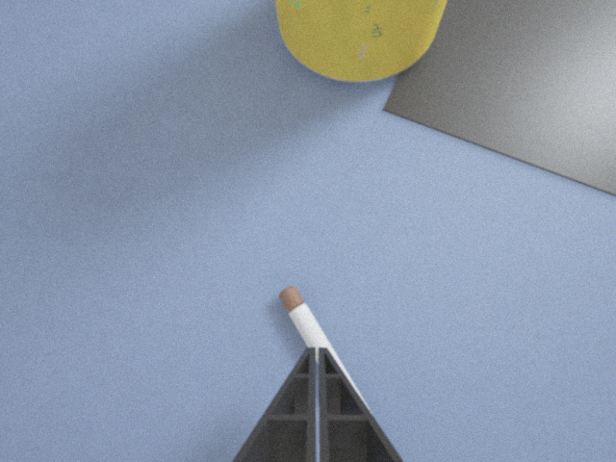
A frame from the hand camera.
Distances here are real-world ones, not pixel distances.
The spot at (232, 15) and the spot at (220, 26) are 0.8 cm apart.
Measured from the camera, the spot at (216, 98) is 18.1 cm away.
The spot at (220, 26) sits 19.2 cm from the camera.
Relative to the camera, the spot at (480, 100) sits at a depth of 17.4 cm.
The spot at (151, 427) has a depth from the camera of 14.4 cm.
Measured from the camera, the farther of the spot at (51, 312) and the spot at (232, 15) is the spot at (232, 15).
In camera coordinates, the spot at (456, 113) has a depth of 17.2 cm.
